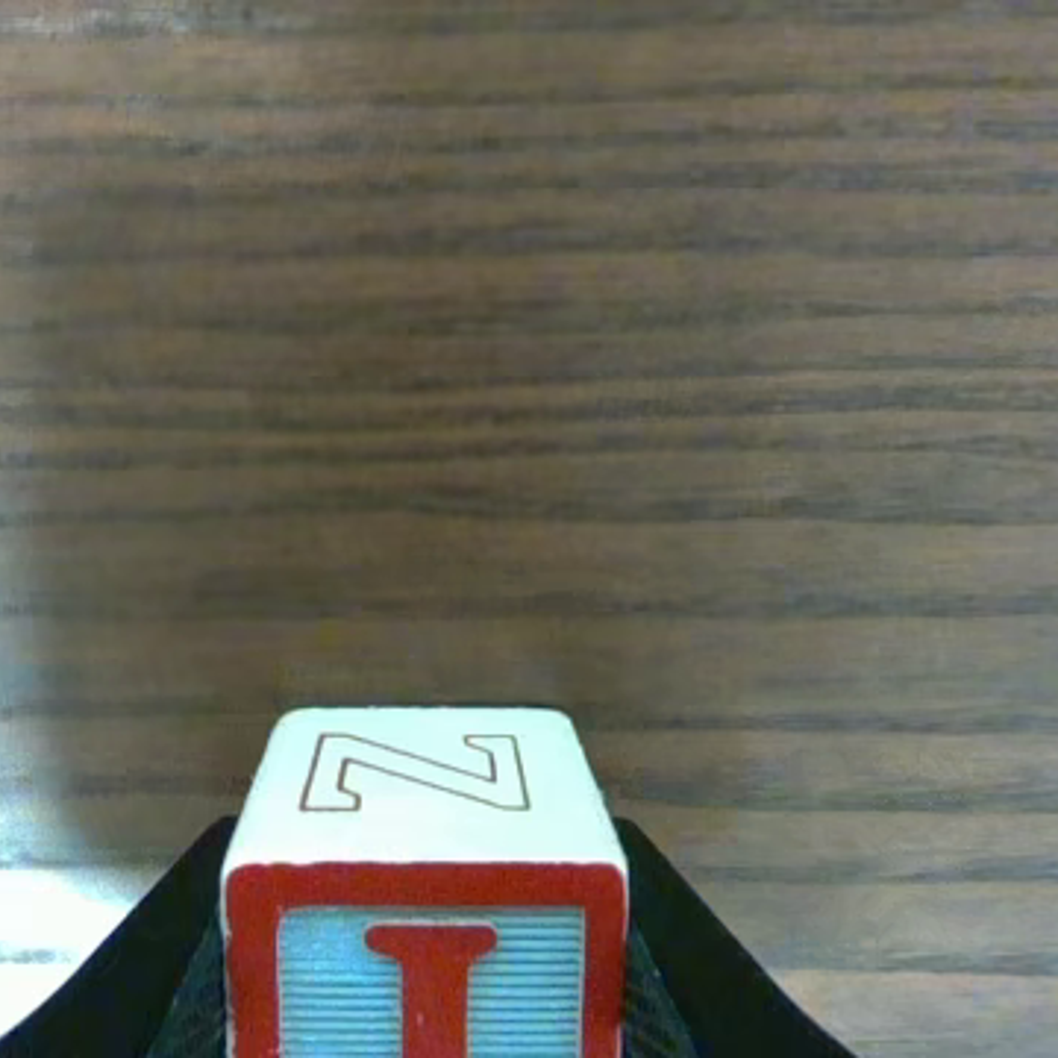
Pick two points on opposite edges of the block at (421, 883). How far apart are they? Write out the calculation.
Actual size ≈ 3.0 cm
Endpoints: (221, 883), (624, 883)
Size in pixels = 624 - 221 = 403 px
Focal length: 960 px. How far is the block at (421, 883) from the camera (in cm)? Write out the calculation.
Distance from the camera = focal length · actual size / size in pixels = 960 · 3.0 / 403 = 7.1 cm
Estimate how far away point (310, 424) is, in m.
0.095
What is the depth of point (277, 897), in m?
0.070
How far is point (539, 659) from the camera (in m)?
0.100
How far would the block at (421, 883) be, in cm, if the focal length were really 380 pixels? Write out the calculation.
Distance from the camera = focal length · actual size / size in pixels = 380 · 3.0 / 403 = 2.8 cm
